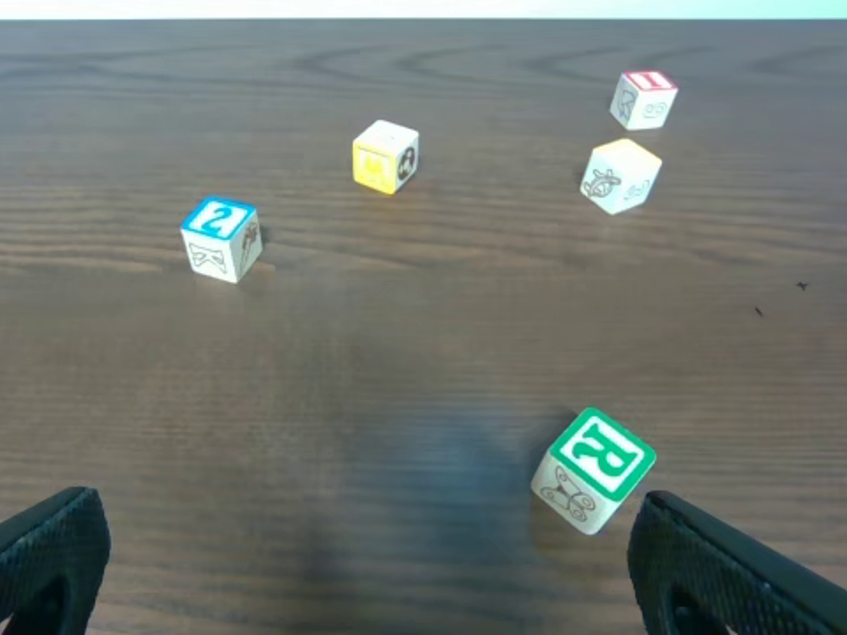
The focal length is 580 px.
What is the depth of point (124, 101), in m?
0.435
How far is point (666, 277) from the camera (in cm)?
31.3
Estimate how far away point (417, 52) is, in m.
0.495
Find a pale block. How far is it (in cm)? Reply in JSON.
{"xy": [221, 230], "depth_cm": 28.6}
